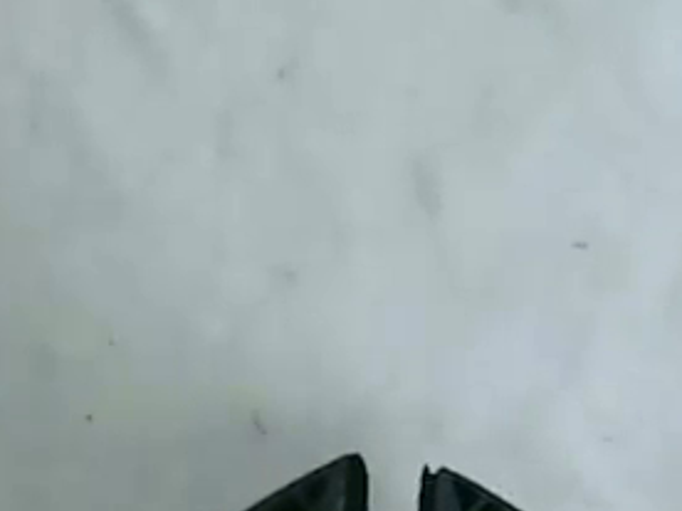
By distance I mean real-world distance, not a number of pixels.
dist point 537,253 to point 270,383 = 4.8 cm.
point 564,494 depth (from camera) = 17.3 cm.
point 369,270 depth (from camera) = 17.7 cm.
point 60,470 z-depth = 16.8 cm.
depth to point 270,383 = 17.2 cm.
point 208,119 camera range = 18.0 cm.
